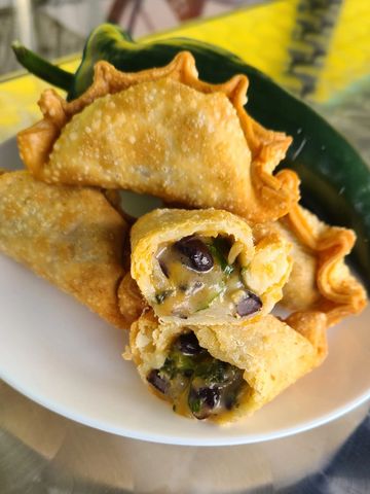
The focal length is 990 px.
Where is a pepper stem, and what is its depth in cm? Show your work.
Position in the image: (42, 67)
Edges: (11, 46), (70, 85)
Size in the image = sqrt((70 - 11)^2 + (85 - 46)^2) = 71 px
Physical size ≈ 3.0 cm
Depth = focal length * physical size / size in the image = 990 * 3.0 / 71 = 41.8 cm
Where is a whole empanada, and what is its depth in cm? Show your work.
Position in the image: (163, 142)
Edges: (22, 132), (297, 177)
Size in the image = sqrt((297 - 22)^2 + (177 - 132)^2) = 279 px
Physical size ≈ 9.5 cm
Depth = focal length * physical size / size in the image = 990 * 9.5 / 279 = 33.7 cm
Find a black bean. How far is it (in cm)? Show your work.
Position in the image: (194, 253)
Edges: (179, 240), (210, 269)
Size in the image = sqrt((210 - 179)^2 + (269 - 240)^2) = 42 px
Physical size ≈ 1.3 cm
Depth = focal length * physical size / size in the image = 990 * 1.3 / 42 = 30.6 cm
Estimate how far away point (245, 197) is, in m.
0.342
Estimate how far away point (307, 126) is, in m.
0.390
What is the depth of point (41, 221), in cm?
34.9
